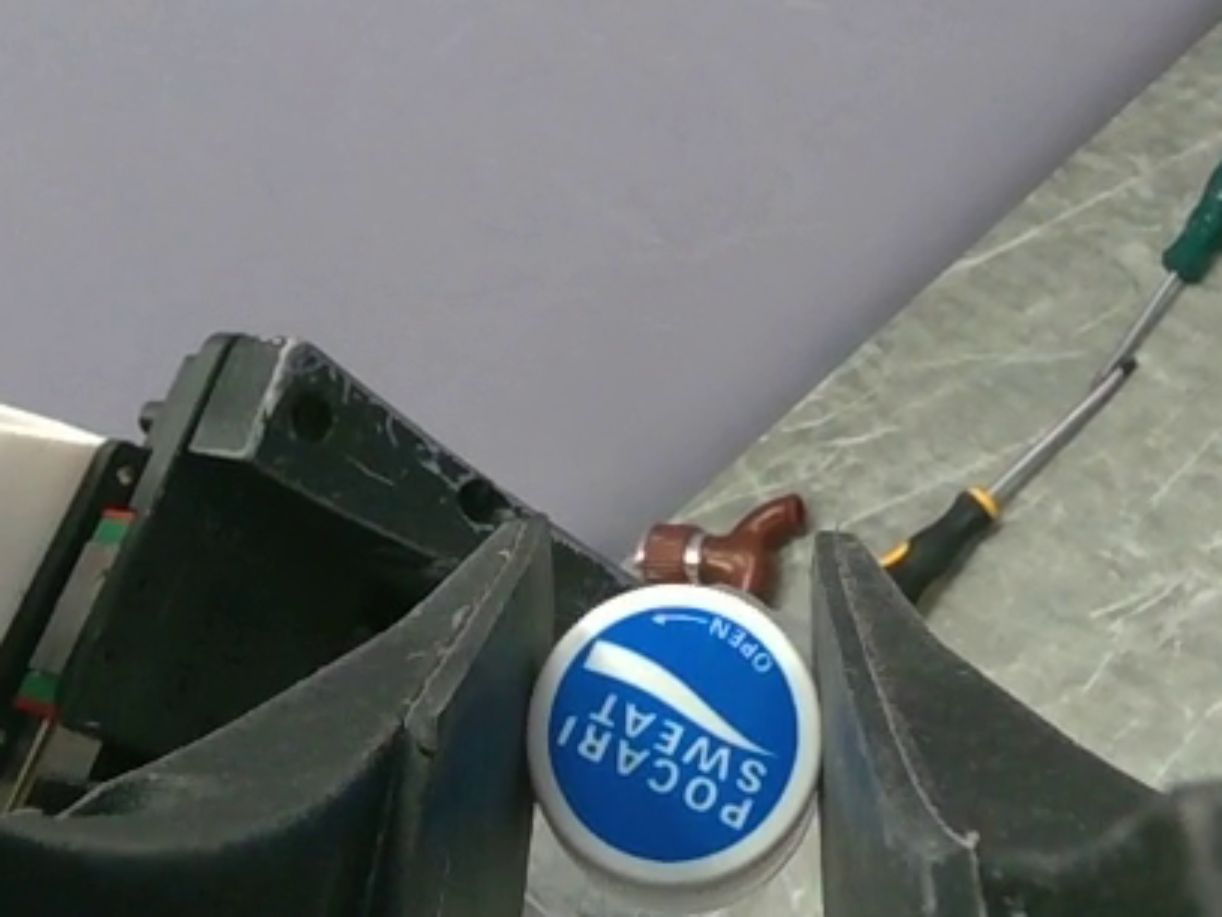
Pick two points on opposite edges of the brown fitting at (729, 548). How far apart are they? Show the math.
True size ~ 7.4 cm
Endpoints: (639, 548), (780, 548)
Size in pixels = 780 - 639 = 141 px
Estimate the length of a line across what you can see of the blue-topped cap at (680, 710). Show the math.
True size ~ 2.8 cm
Endpoints: (644, 894), (705, 589)
Size in pixels = sqrt((705 - 644)**2 + (894 - 589)**2) = 311 px
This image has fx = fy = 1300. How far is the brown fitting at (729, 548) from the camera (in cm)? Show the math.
Depth = focal length * true size / size in pixels = 1300 * 7.4 / 141 = 68.2 cm
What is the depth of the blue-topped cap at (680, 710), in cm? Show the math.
Depth = focal length * true size / size in pixels = 1300 * 2.8 / 311 = 11.7 cm
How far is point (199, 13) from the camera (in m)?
0.500
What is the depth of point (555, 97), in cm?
58.4
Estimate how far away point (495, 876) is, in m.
0.112
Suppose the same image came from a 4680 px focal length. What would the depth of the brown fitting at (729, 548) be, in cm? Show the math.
Depth = focal length * true size / size in pixels = 4680 * 7.4 / 141 = 245.6 cm
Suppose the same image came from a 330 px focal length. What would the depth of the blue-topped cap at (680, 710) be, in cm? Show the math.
Depth = focal length * true size / size in pixels = 330 * 2.8 / 311 = 3.0 cm
